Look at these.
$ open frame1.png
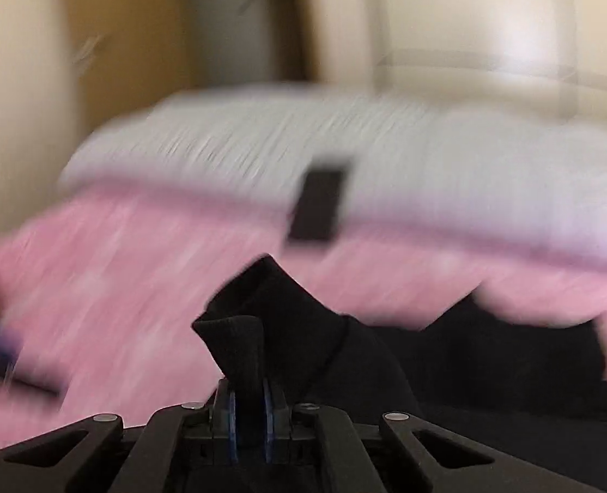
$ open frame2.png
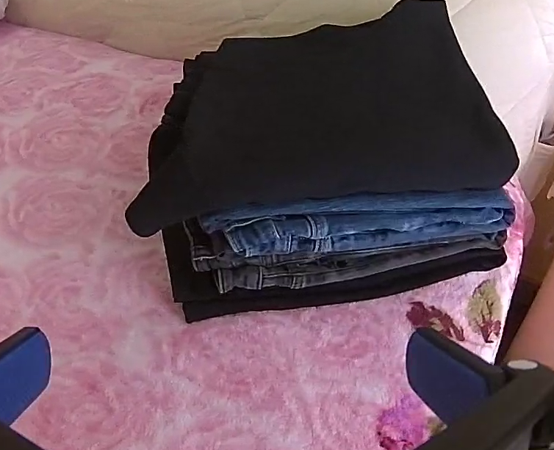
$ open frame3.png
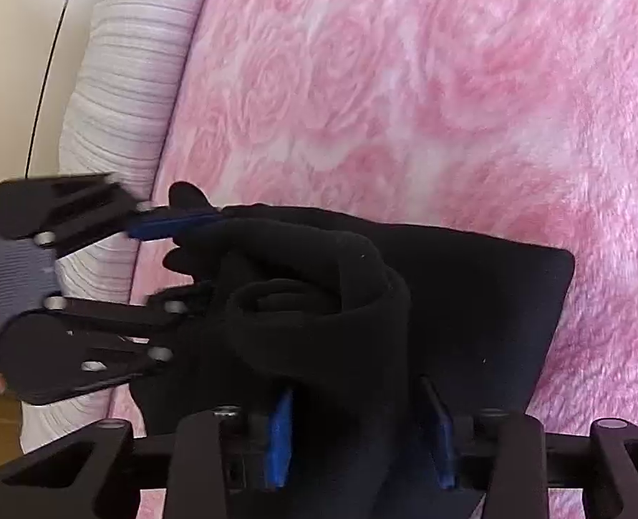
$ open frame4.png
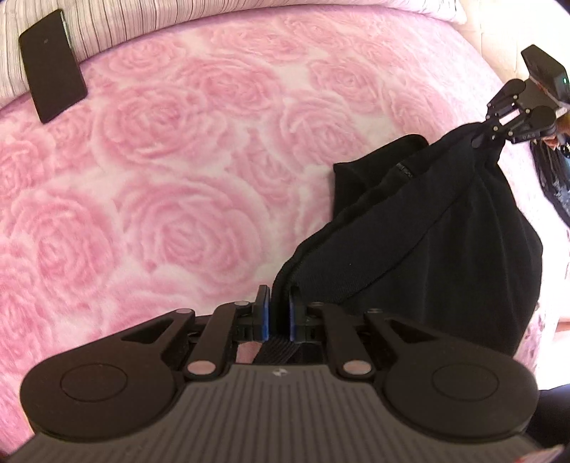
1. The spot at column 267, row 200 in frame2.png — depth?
0.45 metres
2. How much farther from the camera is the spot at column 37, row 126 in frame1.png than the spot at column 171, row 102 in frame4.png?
1.21 metres
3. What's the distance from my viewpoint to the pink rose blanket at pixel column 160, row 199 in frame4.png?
0.23 metres
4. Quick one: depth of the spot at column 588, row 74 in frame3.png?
0.18 metres
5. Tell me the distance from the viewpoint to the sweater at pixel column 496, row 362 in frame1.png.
0.32 metres
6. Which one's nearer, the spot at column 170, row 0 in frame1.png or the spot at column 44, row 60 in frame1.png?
The spot at column 44, row 60 in frame1.png
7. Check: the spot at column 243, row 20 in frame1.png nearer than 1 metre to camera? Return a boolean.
False
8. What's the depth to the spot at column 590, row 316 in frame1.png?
0.38 metres
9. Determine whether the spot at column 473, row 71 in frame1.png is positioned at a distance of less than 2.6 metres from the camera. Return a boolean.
True
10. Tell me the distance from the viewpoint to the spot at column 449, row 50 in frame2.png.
0.57 metres
